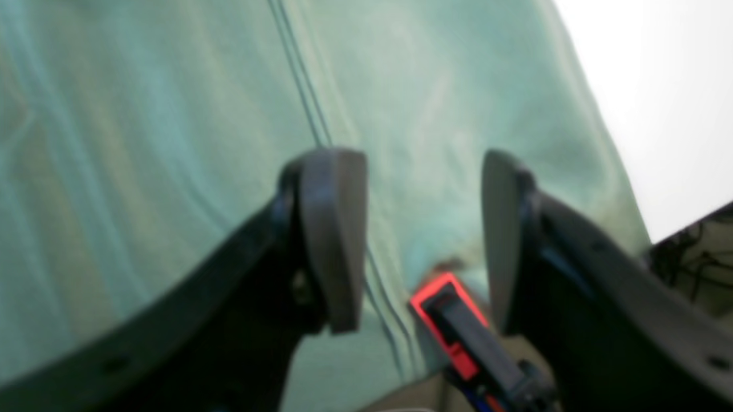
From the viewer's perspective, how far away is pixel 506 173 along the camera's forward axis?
95 millimetres

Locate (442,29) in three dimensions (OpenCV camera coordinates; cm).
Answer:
(4.7, -10.7, 26.5)

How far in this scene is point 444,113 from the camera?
0.258m

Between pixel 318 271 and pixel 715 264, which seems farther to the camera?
pixel 715 264

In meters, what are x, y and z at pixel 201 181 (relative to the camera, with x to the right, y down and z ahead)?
(-0.083, -0.012, 0.240)

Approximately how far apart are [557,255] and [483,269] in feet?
0.576

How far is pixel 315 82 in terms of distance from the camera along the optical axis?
0.832 ft

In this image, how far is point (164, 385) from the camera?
0.197 feet

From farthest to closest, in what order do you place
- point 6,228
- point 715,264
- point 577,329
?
point 715,264, point 6,228, point 577,329

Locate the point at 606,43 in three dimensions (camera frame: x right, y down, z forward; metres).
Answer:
(0.161, -0.109, 0.277)

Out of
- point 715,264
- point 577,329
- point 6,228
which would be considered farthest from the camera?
point 715,264

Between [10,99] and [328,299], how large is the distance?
23.1 cm

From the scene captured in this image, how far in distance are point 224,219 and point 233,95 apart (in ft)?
0.220

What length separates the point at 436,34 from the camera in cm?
26.4

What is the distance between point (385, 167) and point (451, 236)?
0.178 feet

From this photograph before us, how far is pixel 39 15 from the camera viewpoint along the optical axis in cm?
24.4

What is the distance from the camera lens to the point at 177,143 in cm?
24.1

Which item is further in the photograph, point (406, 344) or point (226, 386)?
point (406, 344)

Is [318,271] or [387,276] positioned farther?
[387,276]

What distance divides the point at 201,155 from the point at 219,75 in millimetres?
45

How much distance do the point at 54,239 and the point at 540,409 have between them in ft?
0.803

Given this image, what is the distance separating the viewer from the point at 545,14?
259 mm

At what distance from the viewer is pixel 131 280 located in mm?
229
